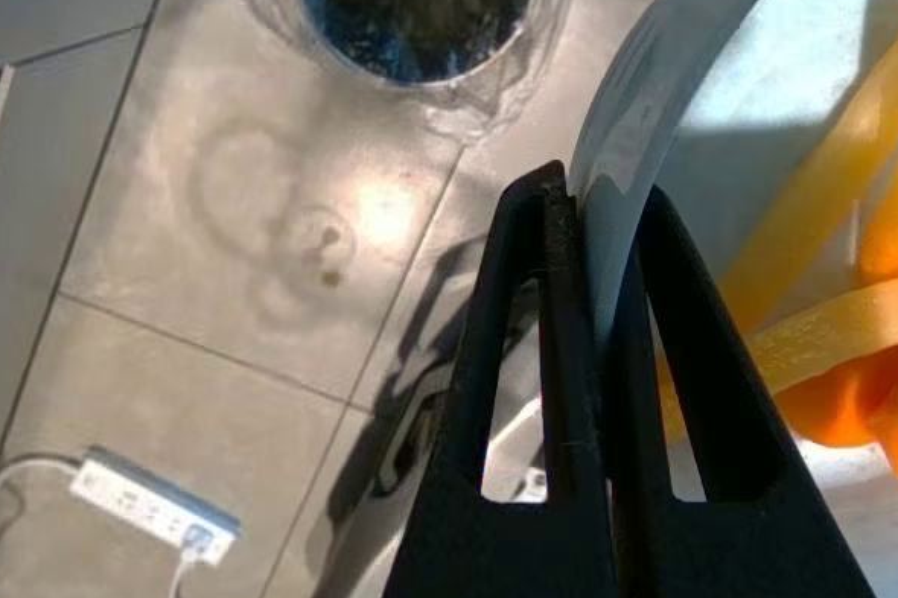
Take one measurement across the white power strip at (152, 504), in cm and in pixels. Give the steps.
Actual span ≈ 20.8 cm
Opposite edges: (80, 465), (229, 546)
Apparent span = √((229 − 80)² + (546 − 465)²) = 170 px
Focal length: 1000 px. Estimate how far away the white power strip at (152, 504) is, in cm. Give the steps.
Depth = focal length × actual span / apparent span = 1000 × 20.8 / 170 = 122.4 cm
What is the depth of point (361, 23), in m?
0.821
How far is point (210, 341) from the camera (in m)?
1.195
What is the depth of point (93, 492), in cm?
122.6
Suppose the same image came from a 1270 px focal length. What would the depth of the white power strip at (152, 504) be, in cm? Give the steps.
Depth = focal length × actual span / apparent span = 1270 × 20.8 / 170 = 155.4 cm
